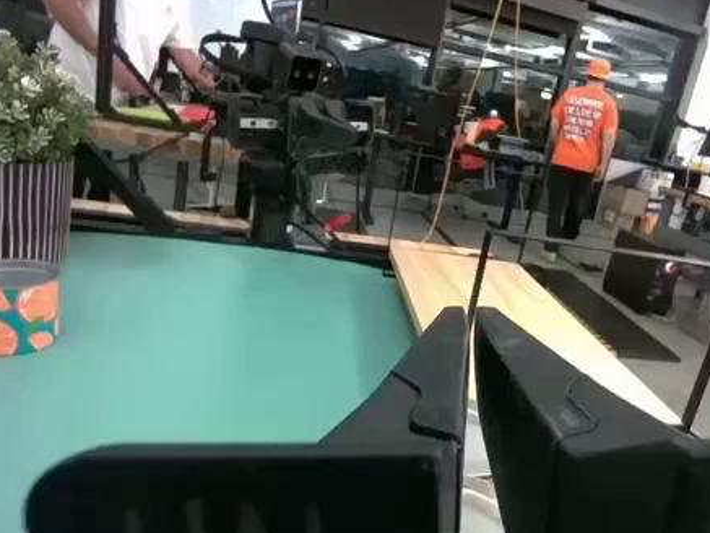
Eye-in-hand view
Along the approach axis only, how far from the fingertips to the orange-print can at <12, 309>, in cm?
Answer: 24 cm along the approach axis.
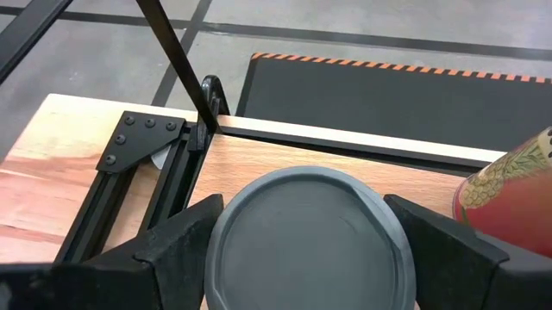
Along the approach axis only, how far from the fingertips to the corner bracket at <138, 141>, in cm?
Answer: 14 cm along the approach axis.
